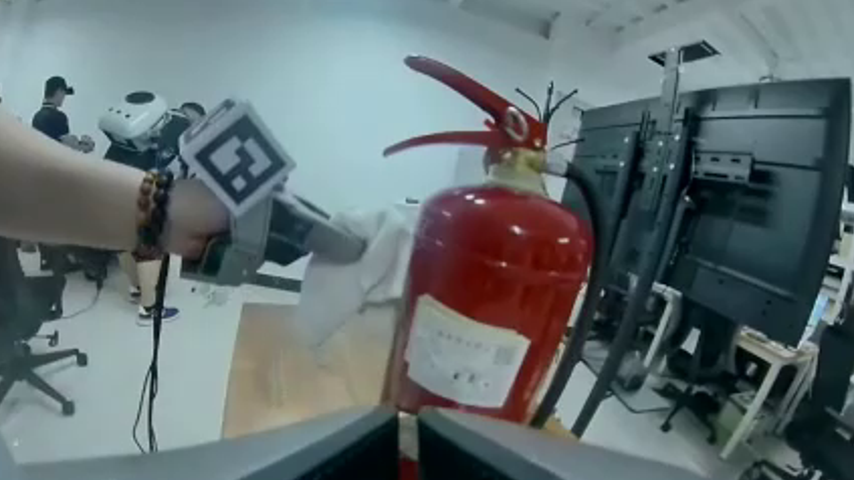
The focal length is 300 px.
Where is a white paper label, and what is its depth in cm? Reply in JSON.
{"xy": [465, 362], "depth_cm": 17.5}
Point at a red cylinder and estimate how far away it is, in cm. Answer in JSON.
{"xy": [501, 257], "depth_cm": 16.3}
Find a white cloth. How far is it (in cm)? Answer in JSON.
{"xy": [336, 289], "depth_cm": 31.4}
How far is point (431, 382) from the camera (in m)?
0.19
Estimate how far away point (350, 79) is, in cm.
218.2
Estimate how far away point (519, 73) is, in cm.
230.0
